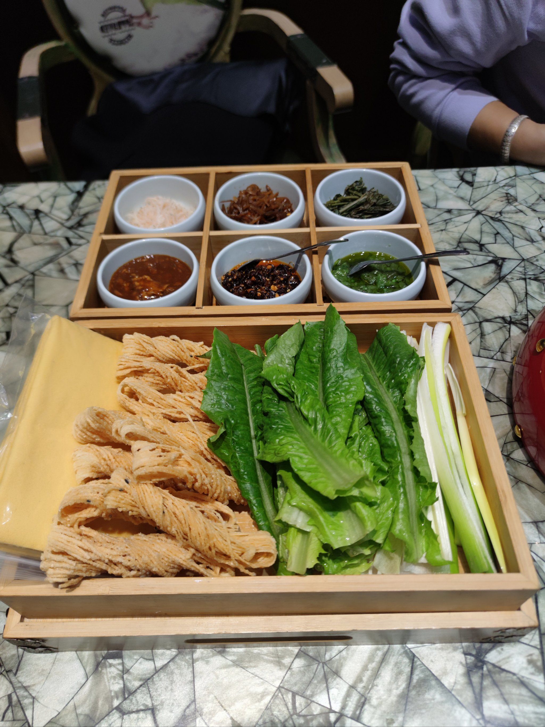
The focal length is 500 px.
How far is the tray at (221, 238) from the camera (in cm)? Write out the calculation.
Edges: (87, 252), (435, 245)
Actual size ≈ 34.0 cm
Apparent size = sqrt((435 - 87)^2 + (252 - 245)^2) = 348 px
Distance from the camera = focal length * actual size / apparent size = 500 * 34.0 / 348 = 48.9 cm
